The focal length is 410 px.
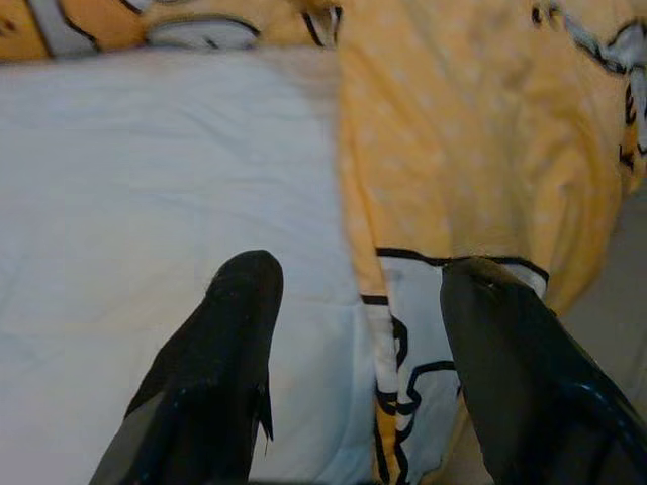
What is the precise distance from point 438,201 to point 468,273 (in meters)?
0.208

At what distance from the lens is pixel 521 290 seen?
0.256 ft

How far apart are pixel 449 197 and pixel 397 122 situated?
6.4 centimetres

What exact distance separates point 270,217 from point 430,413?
0.175 metres

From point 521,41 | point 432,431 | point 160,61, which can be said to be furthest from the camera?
point 160,61

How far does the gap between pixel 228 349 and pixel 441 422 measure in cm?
27.0

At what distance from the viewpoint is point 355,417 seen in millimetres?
266

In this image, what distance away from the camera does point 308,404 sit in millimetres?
247

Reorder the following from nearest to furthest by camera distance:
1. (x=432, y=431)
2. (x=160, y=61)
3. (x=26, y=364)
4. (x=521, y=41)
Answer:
(x=26, y=364)
(x=432, y=431)
(x=521, y=41)
(x=160, y=61)

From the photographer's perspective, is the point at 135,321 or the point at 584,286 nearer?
the point at 135,321

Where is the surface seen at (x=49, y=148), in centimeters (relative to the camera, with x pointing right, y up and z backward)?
(-23.5, 8.2, -34.8)

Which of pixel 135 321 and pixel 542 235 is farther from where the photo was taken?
pixel 542 235

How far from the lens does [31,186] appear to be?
32.1cm

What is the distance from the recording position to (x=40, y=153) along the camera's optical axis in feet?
1.131

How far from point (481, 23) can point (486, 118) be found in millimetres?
81

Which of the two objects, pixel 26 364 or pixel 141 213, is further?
pixel 141 213

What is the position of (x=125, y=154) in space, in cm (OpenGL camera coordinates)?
(-16.4, 7.4, -33.7)

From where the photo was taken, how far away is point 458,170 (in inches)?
11.72

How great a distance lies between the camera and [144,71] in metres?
0.409

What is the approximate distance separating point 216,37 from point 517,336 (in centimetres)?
43.7

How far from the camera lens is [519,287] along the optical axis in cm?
7.9

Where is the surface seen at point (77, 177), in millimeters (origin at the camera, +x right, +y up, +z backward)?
(-196, 53, -324)

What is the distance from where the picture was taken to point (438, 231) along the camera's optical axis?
28.9 centimetres
